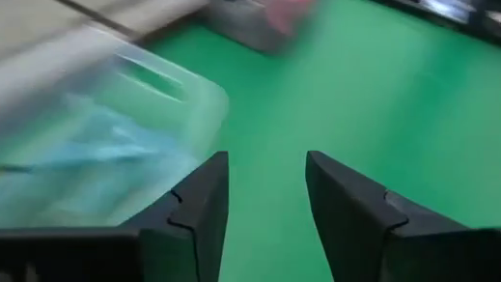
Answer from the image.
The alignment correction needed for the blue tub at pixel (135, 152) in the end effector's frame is 9.8 centimetres to the left and 6.7 centimetres down.
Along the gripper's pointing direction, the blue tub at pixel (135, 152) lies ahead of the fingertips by 13.9 centimetres.
